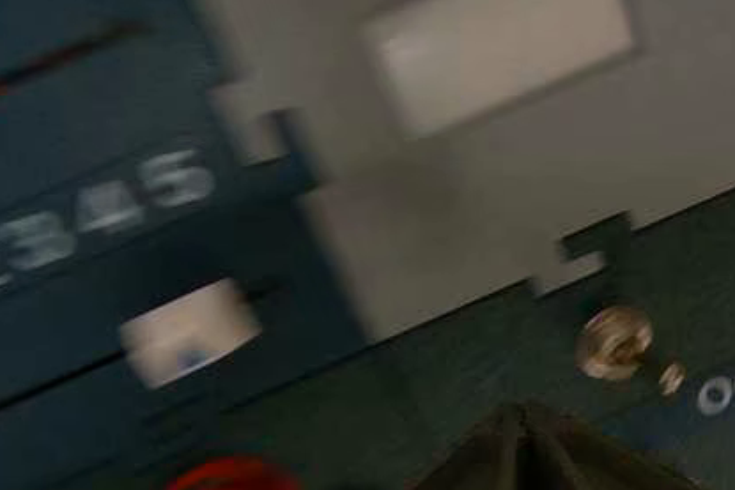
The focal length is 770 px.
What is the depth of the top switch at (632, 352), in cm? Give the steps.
Real size ≈ 1.7 cm
Edge pixels: (627, 379), (642, 311)
Size in pixels = √((642 - 627)² + (379 - 311)²) = 70 px
Distance from the camera = focal length · real size / size in pixels = 770 · 1.7 / 70 = 18.7 cm
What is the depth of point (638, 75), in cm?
15.9
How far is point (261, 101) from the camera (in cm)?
14.8
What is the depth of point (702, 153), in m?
0.167
